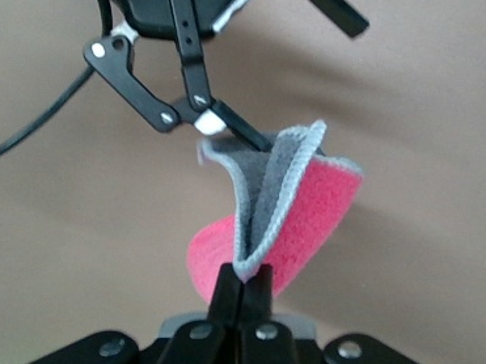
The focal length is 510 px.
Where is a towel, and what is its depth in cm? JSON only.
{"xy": [291, 202], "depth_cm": 15.7}
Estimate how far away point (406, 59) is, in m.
0.524
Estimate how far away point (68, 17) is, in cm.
59.5
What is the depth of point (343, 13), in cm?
27.9
